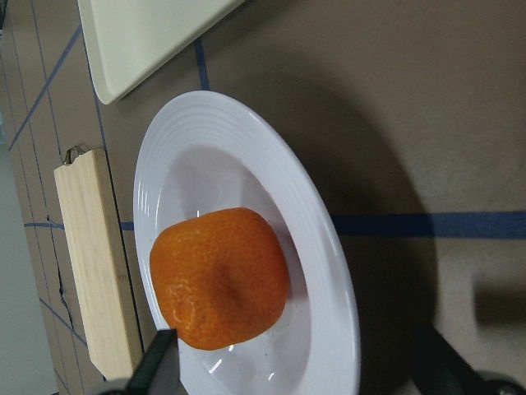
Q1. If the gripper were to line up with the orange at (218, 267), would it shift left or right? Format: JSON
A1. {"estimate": "left"}

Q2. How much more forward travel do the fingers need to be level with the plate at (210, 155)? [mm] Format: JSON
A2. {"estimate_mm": 72}

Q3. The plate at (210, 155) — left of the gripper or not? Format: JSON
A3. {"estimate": true}

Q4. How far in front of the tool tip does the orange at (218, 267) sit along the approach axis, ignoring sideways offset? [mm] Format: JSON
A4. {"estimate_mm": 17}

